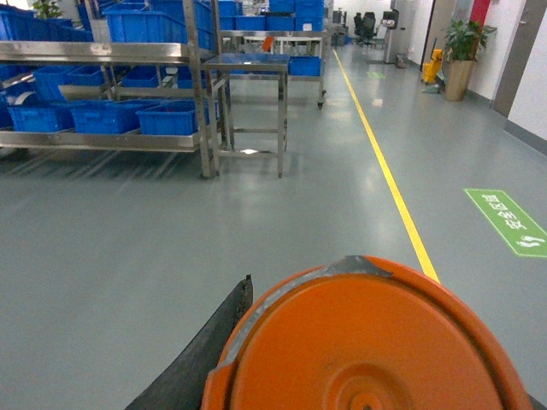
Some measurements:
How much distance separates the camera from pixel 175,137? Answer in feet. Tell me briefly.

It's about 7 ft away.

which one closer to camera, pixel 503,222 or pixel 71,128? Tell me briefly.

It's pixel 503,222.

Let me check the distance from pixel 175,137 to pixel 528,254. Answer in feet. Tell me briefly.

Roughly 7 ft in a straight line.

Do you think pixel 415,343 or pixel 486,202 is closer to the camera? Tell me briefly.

Pixel 415,343 is the nearer one.

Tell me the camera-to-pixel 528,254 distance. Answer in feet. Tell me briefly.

Approximately 6 ft.

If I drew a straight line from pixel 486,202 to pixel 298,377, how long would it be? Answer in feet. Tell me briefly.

Estimated: 8 ft.

